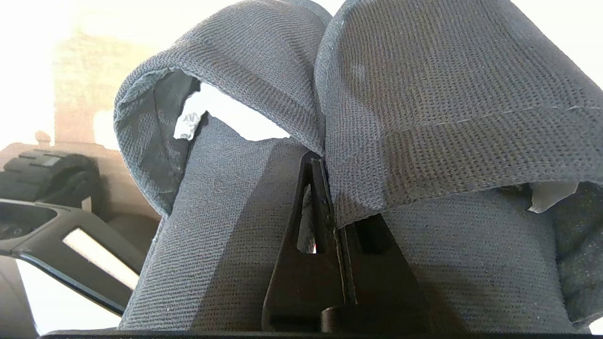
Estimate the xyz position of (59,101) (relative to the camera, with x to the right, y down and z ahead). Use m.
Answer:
(-0.352, -0.099, 0.434)

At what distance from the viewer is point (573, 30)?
15.64 inches

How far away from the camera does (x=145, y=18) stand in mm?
395

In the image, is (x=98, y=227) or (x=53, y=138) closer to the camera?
(x=98, y=227)

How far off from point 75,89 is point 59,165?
119mm

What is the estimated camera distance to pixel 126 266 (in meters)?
0.30

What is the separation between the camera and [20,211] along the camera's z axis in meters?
0.29

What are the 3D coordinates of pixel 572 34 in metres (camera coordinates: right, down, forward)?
(0.359, -0.181, 0.399)

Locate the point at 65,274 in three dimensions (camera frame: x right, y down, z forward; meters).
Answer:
(-0.201, 0.089, 0.255)

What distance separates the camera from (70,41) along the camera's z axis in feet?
1.33

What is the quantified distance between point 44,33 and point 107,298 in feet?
1.20

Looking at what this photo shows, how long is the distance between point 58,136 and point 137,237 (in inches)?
7.70

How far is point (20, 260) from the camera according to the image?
23.9 centimetres

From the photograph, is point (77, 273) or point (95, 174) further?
point (95, 174)

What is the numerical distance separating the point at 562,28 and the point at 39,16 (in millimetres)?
688

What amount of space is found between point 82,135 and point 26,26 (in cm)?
15.2

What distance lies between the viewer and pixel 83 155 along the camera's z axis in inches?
17.86

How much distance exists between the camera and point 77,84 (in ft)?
1.40

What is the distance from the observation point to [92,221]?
0.985 feet

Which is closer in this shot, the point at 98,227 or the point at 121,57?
the point at 98,227

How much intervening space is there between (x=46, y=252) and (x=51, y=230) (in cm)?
2.2
